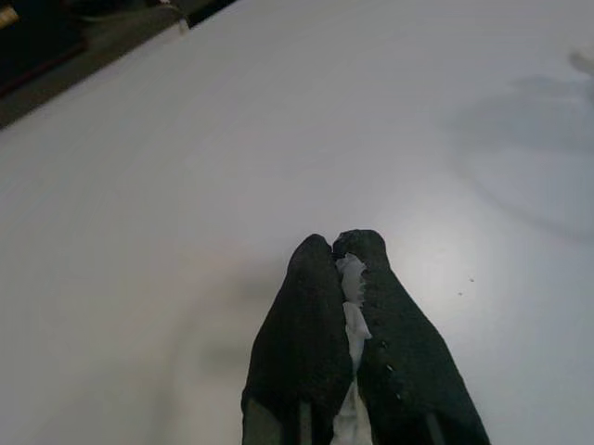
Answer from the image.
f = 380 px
> Estimate the distance from the camera to the small white paper scrap near (351, 306).
68 millimetres
> Guess how far the point at (488, 190) is from the lens.
215 millimetres
> How far back from the lens is the point at (547, 280)?
173 millimetres
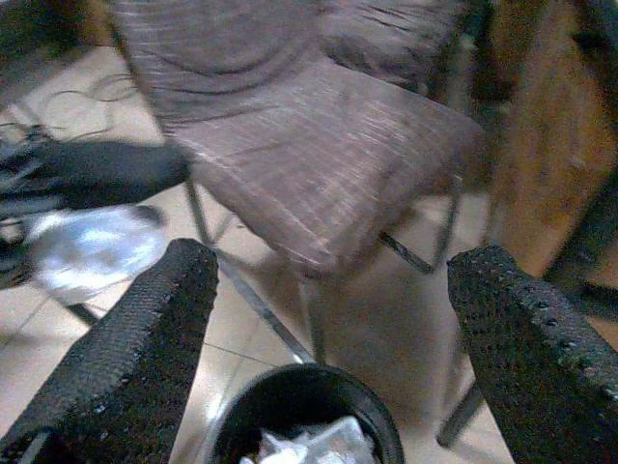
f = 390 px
> Estimate the distance from the camera to the point at (502, 361).
77 millimetres
> Guess how far the point at (570, 187) is from the lens.
404 millimetres
> How far back from the lens is the point at (268, 233)?
498 millimetres
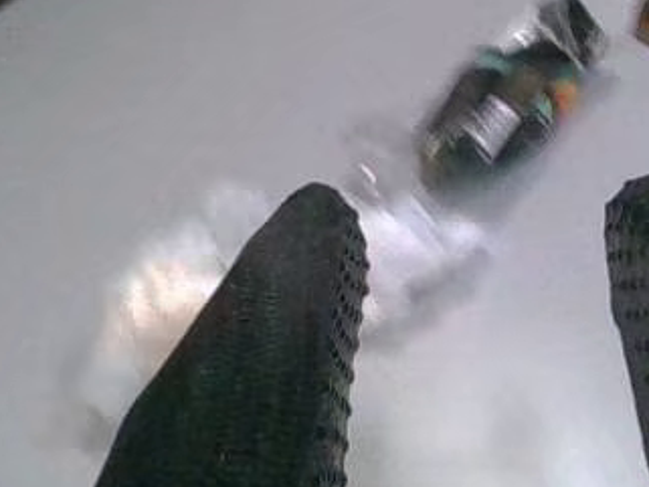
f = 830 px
> Estimate the distance from the camera to the dark wrapper near (508, 89).
330 millimetres
> Guess how far the point at (472, 366) is from the lens.
260 millimetres
> How far back from the lens is the point at (453, 445)?
240 millimetres
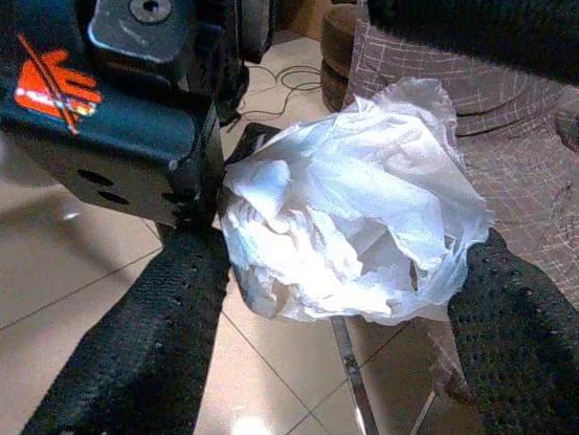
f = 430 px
> Estimate the distance from the camera to the crumpled white tissue near (361, 211).
86 millimetres
> Guess how far the point at (68, 158) is from the lens.
77 millimetres
> How far back from the lens is the point at (262, 4)?
97 millimetres
